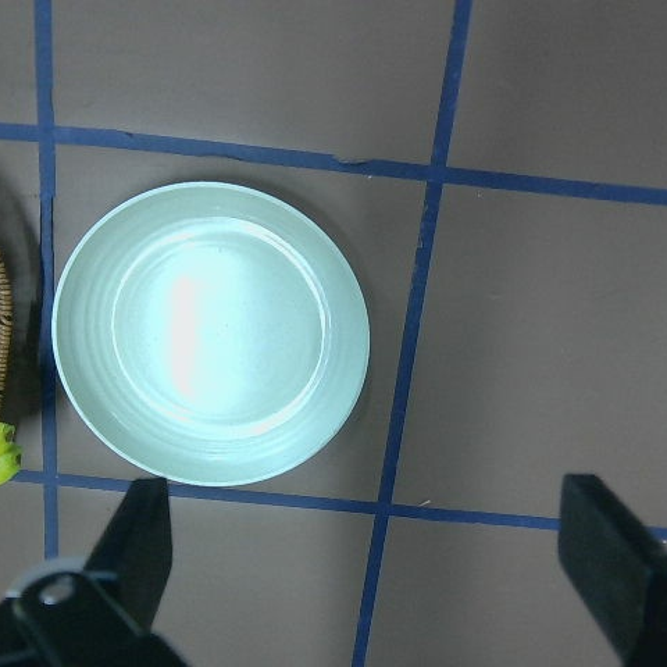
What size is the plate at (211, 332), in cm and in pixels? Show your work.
Physical size: about 19.7 cm
Edges: (53, 334), (368, 334)
Size in the image = 368 - 53 = 315 px
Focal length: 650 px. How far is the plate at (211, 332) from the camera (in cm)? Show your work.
Depth = focal length * physical size / size in the image = 650 * 19.7 / 315 = 40.7 cm
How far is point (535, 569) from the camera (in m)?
0.486
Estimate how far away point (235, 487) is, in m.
0.465
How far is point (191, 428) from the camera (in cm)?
43.9
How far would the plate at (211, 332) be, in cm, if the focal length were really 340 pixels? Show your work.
Depth = focal length * physical size / size in the image = 340 * 19.7 / 315 = 21.3 cm
